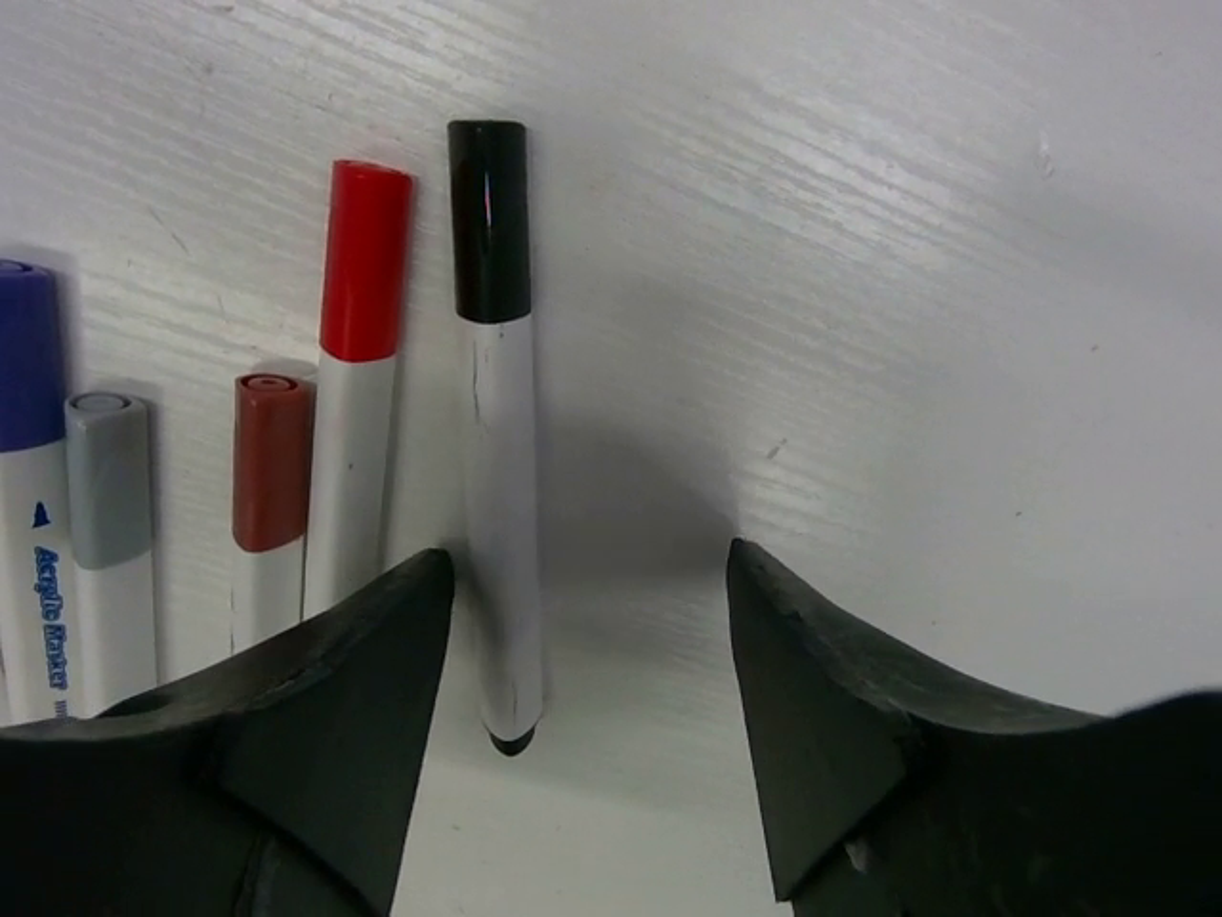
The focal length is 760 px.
Q: I'd like to know the width of the black cap at (x=489, y=209). Answer in a sentence.
A: Side to side, the width of the black cap at (x=489, y=209) is about 12 mm.
Q: Let's figure out how wide the red cap at (x=371, y=195) is. Answer in a sentence.
A: To grasp the red cap at (x=371, y=195), the gripper must open about 12 mm.
Q: Give me the depth of the white pen barrel at (x=499, y=363). Answer in a sentence.
A: The range from the camera to the white pen barrel at (x=499, y=363) is 134 mm.
